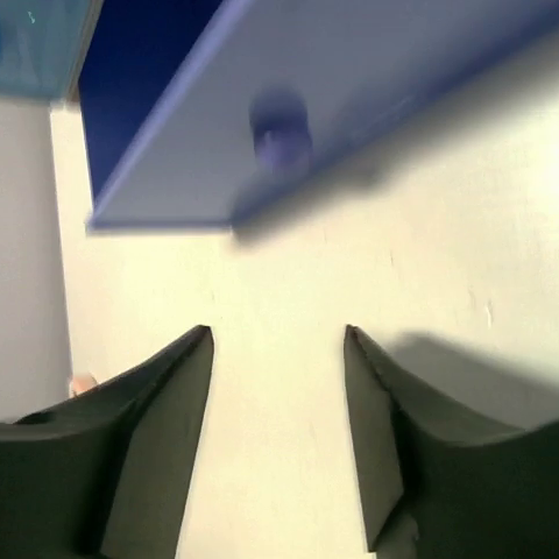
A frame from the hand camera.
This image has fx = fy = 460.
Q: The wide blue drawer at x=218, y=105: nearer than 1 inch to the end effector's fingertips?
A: No
